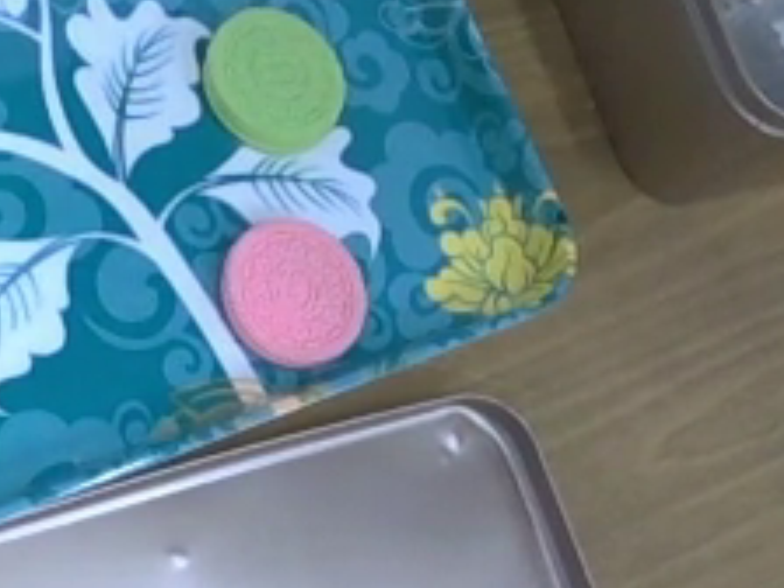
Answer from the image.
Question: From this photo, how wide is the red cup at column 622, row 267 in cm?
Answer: no red cup visible

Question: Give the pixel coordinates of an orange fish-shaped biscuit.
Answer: not found

